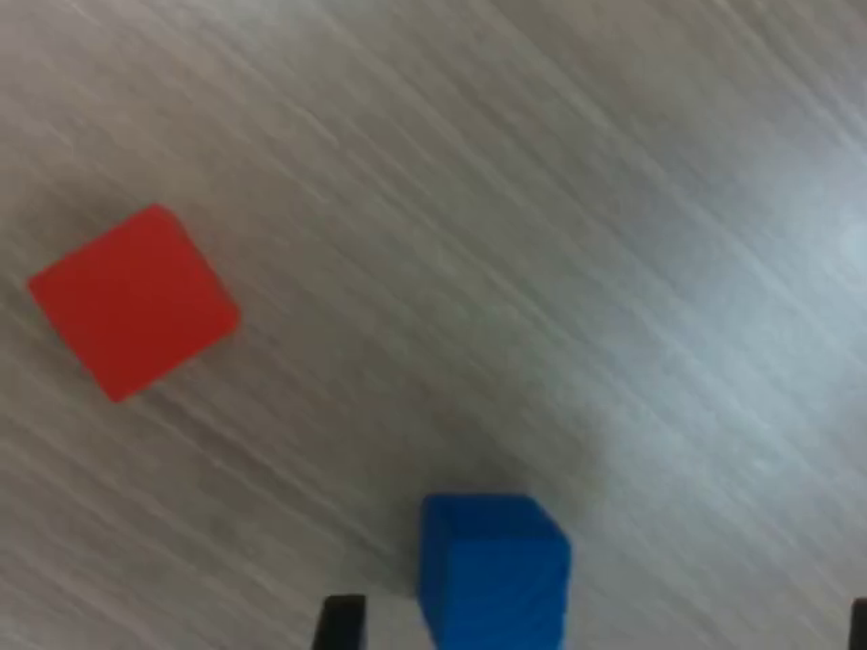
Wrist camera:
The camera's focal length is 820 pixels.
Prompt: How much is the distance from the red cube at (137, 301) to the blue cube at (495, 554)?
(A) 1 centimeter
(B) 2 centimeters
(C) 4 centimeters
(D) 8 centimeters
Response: D

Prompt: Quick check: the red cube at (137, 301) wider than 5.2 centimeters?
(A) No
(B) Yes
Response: A

